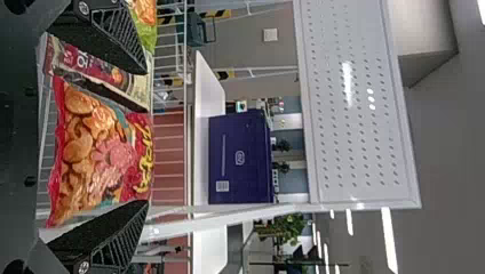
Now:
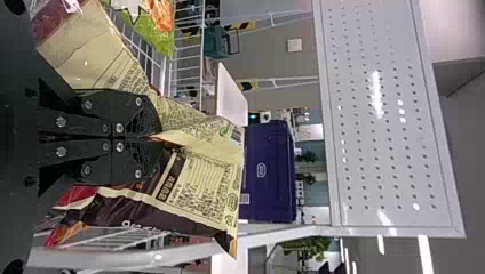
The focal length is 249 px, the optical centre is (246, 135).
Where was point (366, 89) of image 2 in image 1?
[340, 79]
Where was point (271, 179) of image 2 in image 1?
[250, 166]
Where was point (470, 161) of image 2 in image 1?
[428, 147]
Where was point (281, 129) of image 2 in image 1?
[259, 118]
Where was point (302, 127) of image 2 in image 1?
[277, 116]
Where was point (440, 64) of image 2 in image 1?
[405, 57]
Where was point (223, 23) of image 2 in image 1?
[198, 10]
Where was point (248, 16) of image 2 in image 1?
[225, 4]
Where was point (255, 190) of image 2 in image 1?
[234, 177]
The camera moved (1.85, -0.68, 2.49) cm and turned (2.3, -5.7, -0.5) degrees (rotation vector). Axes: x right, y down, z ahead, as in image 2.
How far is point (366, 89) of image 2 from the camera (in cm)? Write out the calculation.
In image 1: (340, 79)
Lens distortion: small
With the camera's turn undone = (340, 79) rotated by (-2.3, 5.7, 0.5) degrees = (369, 88)
Parallax in x = 369 - 366 = 3 px, too small to triangulate
Depth ≈ 43.3 cm
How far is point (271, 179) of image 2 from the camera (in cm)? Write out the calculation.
In image 1: (250, 166)
Lens distortion: small
With the camera's turn undone = (250, 166) rotated by (-2.3, 5.7, 0.5) degrees = (275, 177)
Parallax in x = 275 - 271 = 4 px, too small to triangulate
Depth ≈ 126.1 cm
